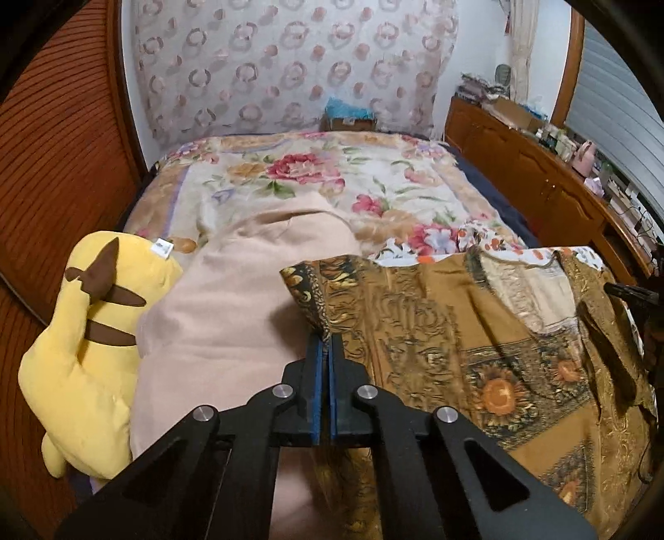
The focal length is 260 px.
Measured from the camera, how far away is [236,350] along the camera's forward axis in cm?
13.0

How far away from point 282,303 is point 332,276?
3.3 centimetres

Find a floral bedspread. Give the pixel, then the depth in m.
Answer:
[311,183], 0.784 m

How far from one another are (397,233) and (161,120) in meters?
1.81

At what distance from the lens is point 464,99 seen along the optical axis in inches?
58.34

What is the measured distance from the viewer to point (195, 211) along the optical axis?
0.64m

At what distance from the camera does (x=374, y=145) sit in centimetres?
104.3

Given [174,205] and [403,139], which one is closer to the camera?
[174,205]

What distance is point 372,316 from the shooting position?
5.86 inches

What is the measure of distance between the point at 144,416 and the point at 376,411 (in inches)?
5.27

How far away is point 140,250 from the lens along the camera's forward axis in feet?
1.01

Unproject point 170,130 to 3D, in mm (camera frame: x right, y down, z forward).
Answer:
(-1116, -1082, 1368)

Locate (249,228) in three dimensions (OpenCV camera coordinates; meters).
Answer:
(-0.059, -0.041, 0.190)

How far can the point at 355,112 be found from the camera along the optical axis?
1515mm

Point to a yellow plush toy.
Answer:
(91, 332)

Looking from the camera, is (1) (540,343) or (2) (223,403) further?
(1) (540,343)

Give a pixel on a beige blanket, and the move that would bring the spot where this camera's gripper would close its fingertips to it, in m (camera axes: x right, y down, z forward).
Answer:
(216, 324), offset (-0.063, -0.010, 0.007)

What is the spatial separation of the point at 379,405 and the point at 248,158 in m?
1.02

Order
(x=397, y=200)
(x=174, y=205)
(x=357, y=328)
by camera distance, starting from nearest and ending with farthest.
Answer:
(x=357, y=328)
(x=174, y=205)
(x=397, y=200)

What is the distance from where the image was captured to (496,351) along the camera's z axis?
173mm
